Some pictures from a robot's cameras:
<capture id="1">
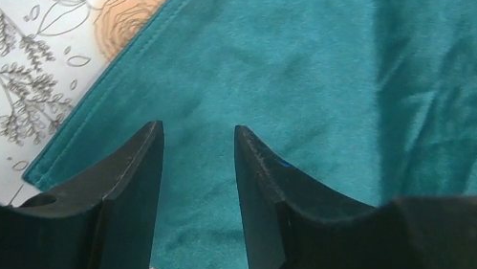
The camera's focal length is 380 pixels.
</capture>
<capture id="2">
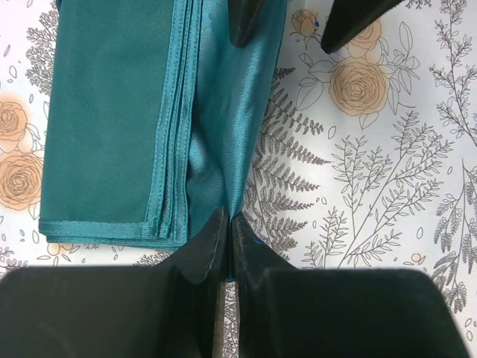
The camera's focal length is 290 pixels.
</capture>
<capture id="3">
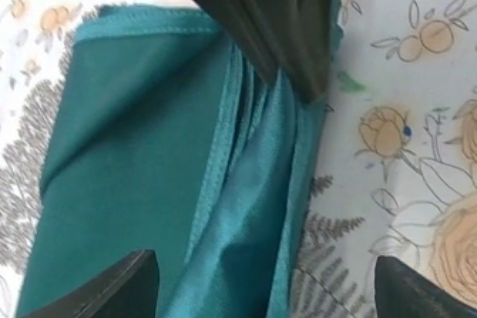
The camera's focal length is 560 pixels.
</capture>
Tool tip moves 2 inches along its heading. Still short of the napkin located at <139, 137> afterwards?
yes

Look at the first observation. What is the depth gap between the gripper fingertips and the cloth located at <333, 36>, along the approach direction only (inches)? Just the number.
2

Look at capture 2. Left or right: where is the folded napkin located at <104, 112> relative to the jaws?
left

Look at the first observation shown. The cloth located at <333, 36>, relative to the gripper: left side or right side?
right

